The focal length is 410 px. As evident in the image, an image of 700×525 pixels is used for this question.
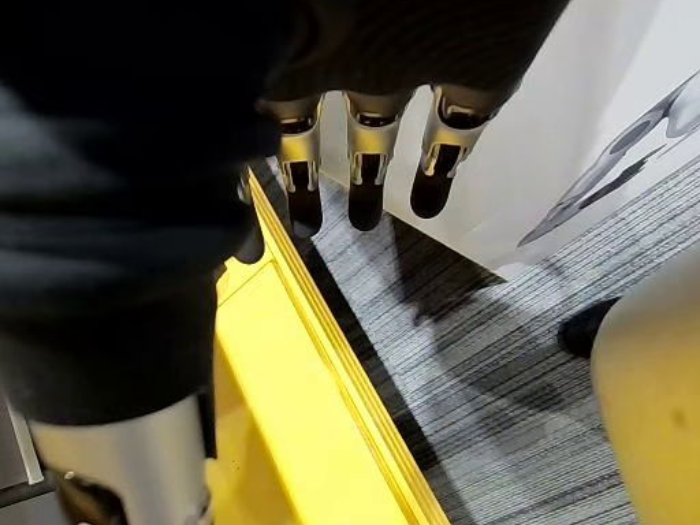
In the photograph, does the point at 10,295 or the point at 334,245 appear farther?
the point at 334,245

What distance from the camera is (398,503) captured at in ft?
1.254

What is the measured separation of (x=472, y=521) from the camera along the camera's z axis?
53.7 centimetres

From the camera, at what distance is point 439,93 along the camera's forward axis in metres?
0.098

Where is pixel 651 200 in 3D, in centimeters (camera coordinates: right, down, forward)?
(34.7, -7.1, 48.4)

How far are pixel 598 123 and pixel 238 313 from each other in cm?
38.7

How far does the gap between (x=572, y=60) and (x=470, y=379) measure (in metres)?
0.452

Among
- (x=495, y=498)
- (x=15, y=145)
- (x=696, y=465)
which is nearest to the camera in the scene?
(x=15, y=145)

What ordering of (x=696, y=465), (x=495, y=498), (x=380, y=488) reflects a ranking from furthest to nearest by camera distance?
(x=495, y=498)
(x=380, y=488)
(x=696, y=465)

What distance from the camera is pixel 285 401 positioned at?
1.441ft

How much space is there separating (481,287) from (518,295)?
1.83 inches

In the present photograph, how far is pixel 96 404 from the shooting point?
0.059 metres

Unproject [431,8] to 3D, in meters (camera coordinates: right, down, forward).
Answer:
(0.013, -0.039, 0.066)

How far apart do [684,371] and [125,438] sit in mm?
181

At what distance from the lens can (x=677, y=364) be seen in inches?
6.01

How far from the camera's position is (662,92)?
23.9 centimetres

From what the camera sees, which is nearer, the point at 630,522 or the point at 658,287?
the point at 658,287

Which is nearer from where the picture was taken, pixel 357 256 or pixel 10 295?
pixel 10 295

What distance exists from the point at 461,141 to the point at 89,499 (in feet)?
0.456

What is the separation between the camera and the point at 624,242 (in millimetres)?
492

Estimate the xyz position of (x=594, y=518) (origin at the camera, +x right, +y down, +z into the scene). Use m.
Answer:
(0.295, 0.310, 0.477)

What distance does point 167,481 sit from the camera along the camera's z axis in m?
0.070

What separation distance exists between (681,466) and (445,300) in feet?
1.382
